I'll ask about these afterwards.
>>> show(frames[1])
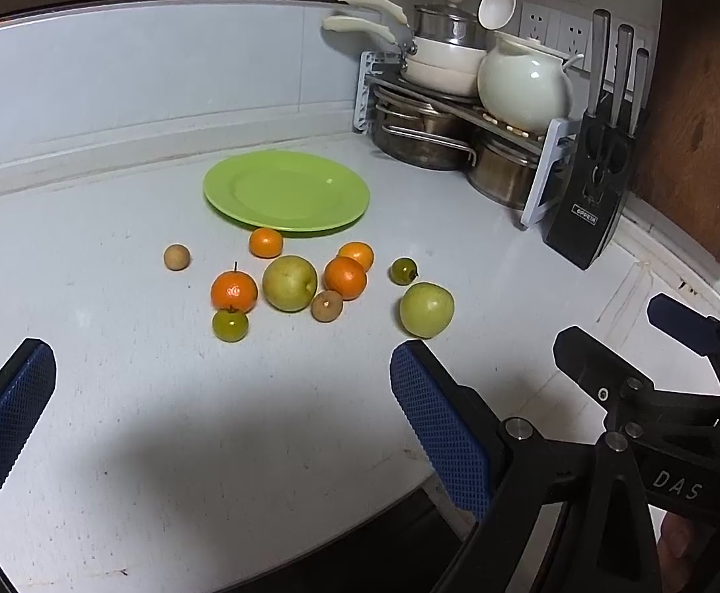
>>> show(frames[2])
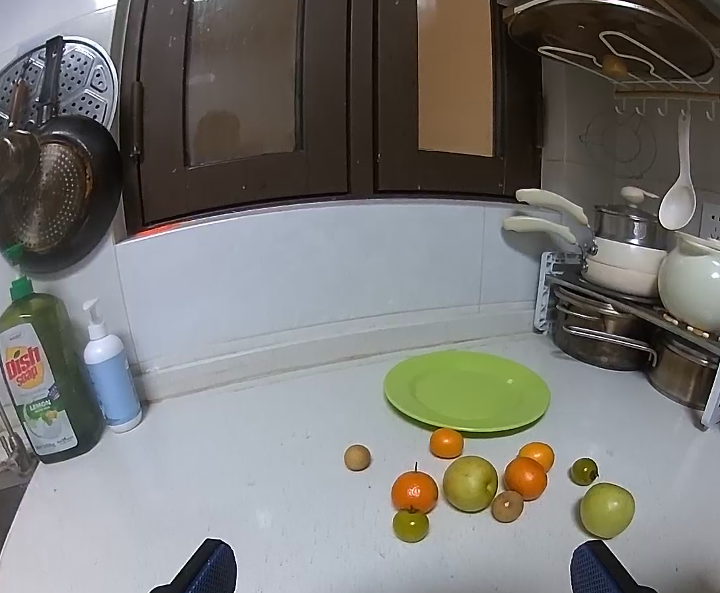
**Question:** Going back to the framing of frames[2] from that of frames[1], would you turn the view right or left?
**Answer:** left

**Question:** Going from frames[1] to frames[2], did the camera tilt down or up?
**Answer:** up

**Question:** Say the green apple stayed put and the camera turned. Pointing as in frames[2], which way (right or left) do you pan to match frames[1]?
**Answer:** right

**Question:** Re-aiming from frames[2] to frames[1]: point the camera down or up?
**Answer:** down

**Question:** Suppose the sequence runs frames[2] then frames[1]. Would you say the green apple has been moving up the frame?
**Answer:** yes

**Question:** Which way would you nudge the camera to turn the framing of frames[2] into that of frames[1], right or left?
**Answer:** right

